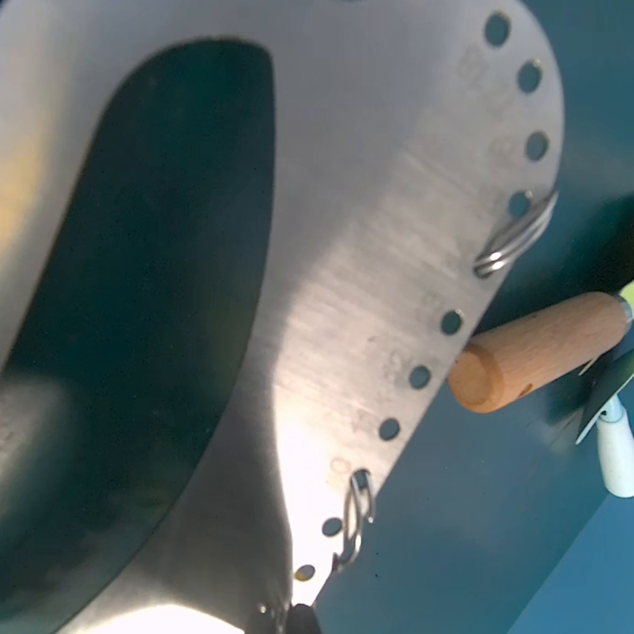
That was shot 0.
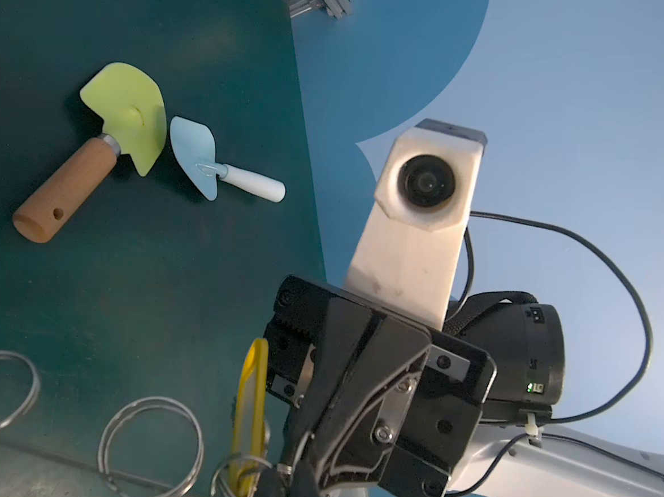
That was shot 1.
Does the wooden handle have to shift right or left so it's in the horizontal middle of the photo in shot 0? left
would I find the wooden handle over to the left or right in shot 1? left
